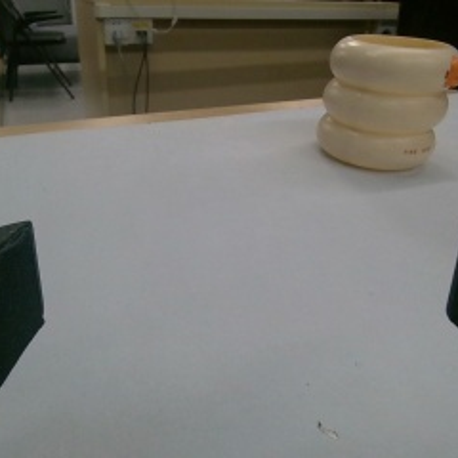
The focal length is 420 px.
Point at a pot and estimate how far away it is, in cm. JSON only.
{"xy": [386, 100], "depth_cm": 32.9}
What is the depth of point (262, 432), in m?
0.152
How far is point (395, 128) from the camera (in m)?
0.336
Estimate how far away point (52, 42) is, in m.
3.138
